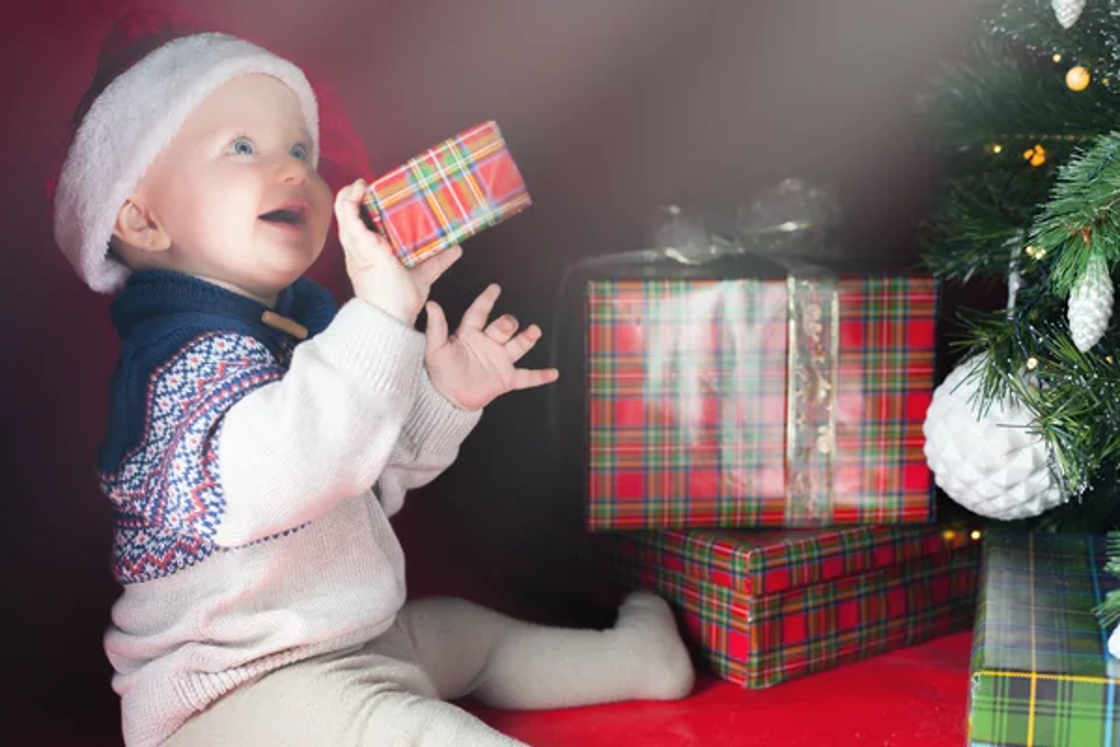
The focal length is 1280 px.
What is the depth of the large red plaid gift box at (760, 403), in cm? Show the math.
Endpoints: (588, 401), (929, 401)
True span ≈ 35.8 cm
Span in pixels = 929 - 588 = 341 px
Depth = focal length * true span / span in pixels = 1280 * 35.8 / 341 = 134.4 cm
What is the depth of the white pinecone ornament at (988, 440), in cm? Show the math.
Endpoints: (954, 367), (1027, 518)
True span ≈ 16.1 cm
Span in pixels = sqrt((1027 - 954)^2 + (518 - 367)^2) = 168 px
Depth = focal length * true span / span in pixels = 1280 * 16.1 / 168 = 122.7 cm
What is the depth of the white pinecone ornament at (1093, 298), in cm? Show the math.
Endpoints: (1098, 255), (1082, 353)
True span ≈ 7.7 cm
Span in pixels = sqrt((1098 - 1082)^2 + (353 - 255)^2) = 99 px
Depth = focal length * true span / span in pixels = 1280 * 7.7 / 99 = 99.6 cm
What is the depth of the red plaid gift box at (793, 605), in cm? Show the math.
Endpoints: (618, 570), (979, 560)
True span ≈ 38.2 cm
Span in pixels = sqrt((979 - 618)^2 + (570 - 560)^2) = 361 px
Depth = focal length * true span / span in pixels = 1280 * 38.2 / 361 = 135.4 cm
